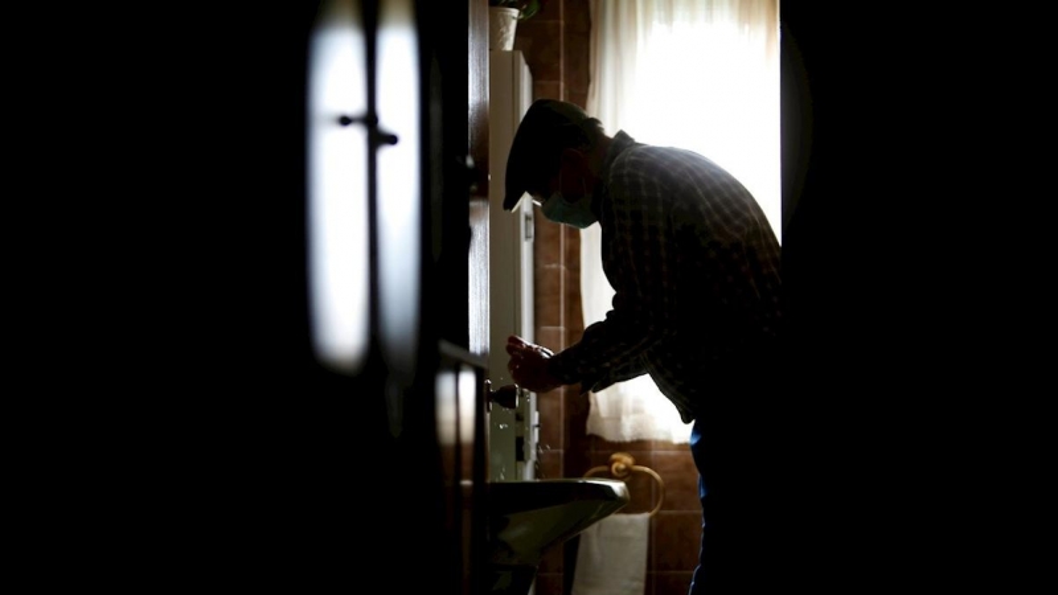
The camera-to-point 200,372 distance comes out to 1.85 metres.
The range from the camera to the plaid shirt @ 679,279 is 2.95 metres.
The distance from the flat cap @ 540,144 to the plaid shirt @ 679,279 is 0.48 metres.
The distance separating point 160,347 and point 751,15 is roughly 3.32 metres.
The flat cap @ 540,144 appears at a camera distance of 3.26 metres.
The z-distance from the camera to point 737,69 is 4.84 metres.
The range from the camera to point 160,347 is 1.82 metres.
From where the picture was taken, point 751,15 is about 4.85 metres away.
